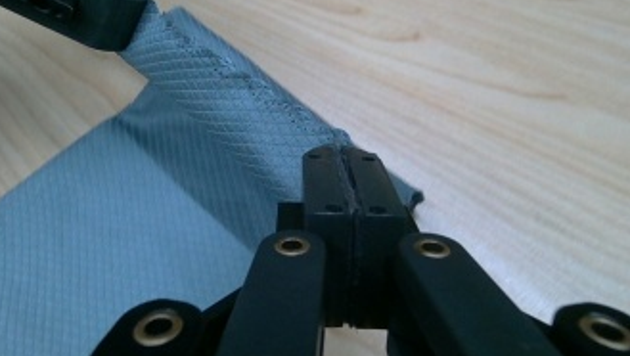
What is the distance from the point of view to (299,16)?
206mm

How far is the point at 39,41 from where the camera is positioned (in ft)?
0.704

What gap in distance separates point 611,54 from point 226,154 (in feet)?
0.545

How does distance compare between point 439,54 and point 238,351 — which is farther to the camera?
point 439,54

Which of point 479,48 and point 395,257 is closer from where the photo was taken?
point 395,257

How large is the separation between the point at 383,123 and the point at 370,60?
0.036 meters

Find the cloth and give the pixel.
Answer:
(73, 226)

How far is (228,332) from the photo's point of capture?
0.053 meters

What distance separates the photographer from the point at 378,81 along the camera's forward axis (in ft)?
0.591

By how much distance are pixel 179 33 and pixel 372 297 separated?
0.111 m

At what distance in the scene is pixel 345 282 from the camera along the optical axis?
0.080 metres

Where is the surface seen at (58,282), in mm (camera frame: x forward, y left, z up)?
(143, 89, -36)

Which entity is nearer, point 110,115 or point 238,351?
point 238,351

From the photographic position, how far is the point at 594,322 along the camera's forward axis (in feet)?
0.190

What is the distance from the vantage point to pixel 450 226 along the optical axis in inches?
5.67

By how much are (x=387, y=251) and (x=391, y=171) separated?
0.274ft

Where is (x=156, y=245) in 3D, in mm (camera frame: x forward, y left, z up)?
(148, 57, -24)

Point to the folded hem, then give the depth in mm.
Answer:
[215, 83], 136 mm

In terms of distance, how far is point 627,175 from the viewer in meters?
0.149
